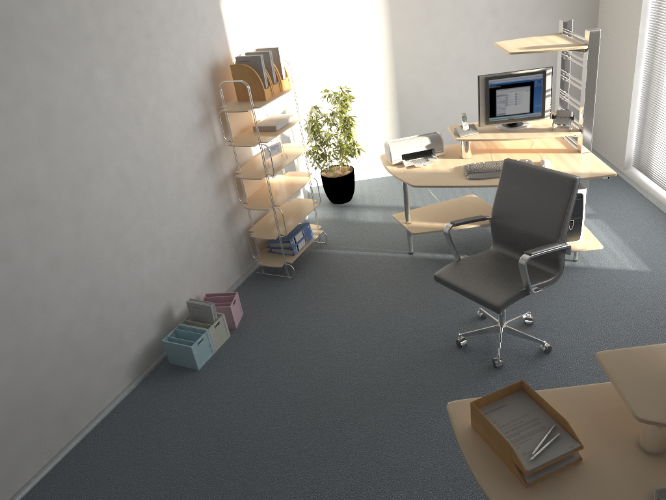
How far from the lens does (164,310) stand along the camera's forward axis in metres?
3.91

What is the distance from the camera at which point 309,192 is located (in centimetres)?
607

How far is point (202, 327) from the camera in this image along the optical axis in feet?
12.8

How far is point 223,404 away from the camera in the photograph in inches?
136

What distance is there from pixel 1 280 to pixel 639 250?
4.14 m

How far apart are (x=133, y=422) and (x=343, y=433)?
4.20 ft

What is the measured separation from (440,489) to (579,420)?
36.8 inches

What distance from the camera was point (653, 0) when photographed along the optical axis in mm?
4609

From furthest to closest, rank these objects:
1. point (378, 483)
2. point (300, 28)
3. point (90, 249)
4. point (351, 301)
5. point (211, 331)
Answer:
point (300, 28), point (351, 301), point (211, 331), point (90, 249), point (378, 483)

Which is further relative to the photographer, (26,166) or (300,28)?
(300,28)

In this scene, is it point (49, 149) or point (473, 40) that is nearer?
point (49, 149)

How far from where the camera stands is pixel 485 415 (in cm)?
204

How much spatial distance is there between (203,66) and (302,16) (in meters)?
1.76

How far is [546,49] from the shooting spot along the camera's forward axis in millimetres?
3841

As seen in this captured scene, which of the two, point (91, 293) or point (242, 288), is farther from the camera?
point (242, 288)

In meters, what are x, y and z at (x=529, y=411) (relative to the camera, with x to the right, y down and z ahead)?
(0.69, 0.57, 2.03)

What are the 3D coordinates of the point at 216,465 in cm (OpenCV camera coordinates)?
(-61, 114, 305)

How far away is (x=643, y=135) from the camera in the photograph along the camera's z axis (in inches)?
198

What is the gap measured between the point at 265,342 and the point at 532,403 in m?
2.20

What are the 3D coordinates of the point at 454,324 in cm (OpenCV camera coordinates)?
(80, 49, 380)

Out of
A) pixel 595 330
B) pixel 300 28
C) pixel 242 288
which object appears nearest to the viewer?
pixel 595 330

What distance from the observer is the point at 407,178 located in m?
4.16

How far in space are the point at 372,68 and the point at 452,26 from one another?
845mm
